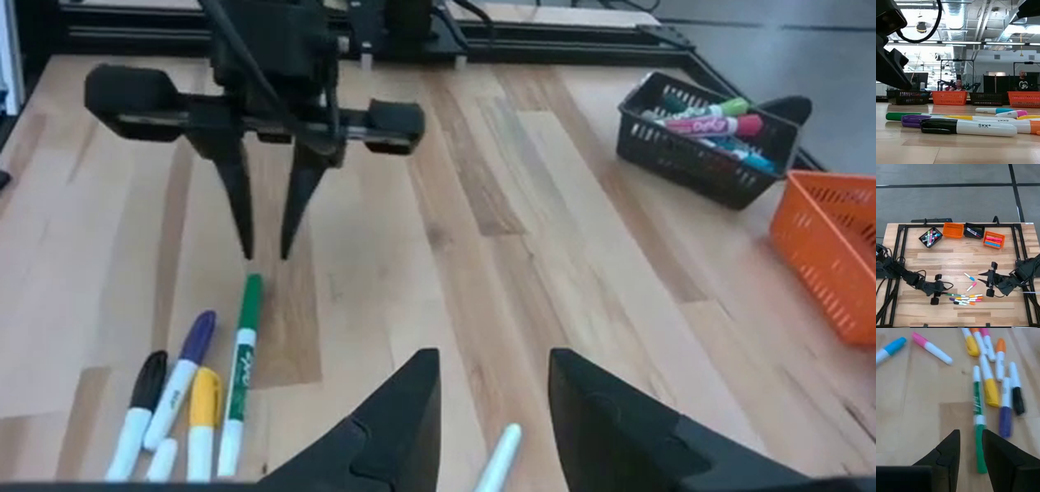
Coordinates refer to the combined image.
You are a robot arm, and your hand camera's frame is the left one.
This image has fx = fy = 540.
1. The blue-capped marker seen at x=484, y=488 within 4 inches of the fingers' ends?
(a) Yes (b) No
(b) No
